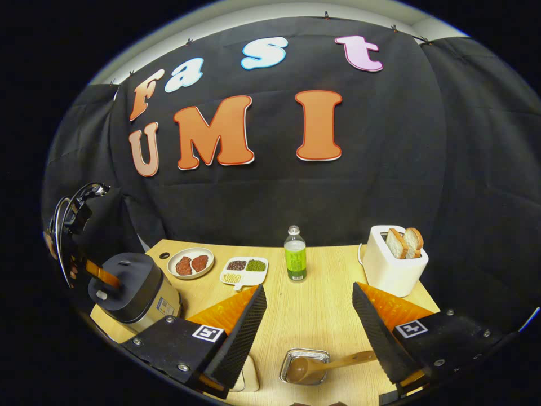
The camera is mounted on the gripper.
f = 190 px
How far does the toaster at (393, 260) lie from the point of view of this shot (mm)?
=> 318 mm
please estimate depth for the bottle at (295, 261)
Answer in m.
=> 0.489 m
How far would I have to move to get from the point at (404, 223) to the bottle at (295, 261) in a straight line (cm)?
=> 54.8 cm
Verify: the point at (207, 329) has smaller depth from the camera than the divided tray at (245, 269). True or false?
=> True
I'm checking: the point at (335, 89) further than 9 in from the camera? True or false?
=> True
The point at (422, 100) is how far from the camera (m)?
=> 0.428 m
